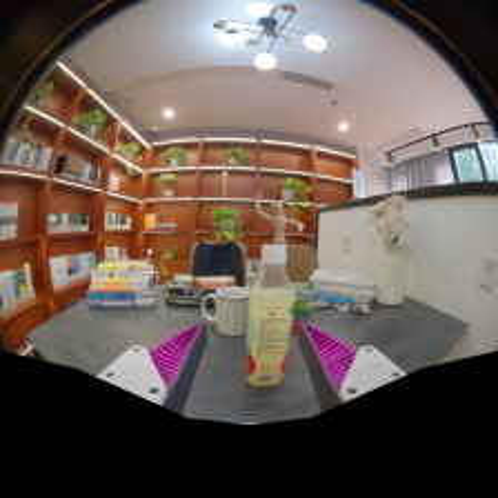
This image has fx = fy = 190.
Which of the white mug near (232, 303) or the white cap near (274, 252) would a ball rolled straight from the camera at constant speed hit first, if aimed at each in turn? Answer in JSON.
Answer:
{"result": "the white cap"}
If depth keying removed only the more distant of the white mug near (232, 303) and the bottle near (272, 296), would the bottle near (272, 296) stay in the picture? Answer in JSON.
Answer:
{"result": "yes"}
